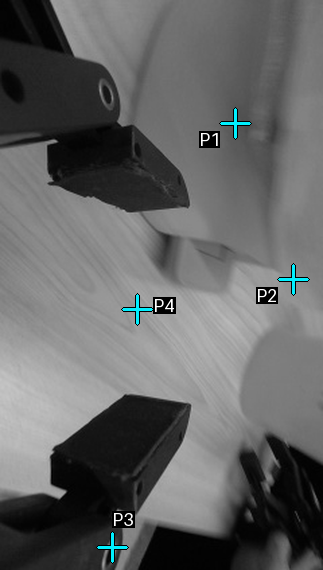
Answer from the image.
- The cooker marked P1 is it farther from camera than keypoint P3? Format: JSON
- {"value": true}
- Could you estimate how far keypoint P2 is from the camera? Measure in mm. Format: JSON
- {"value_mm": 133}
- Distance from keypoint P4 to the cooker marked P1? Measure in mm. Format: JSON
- {"value_mm": 141}
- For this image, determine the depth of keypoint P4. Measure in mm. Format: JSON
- {"value_mm": 224}
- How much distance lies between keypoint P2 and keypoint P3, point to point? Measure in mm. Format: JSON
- {"value_mm": 117}
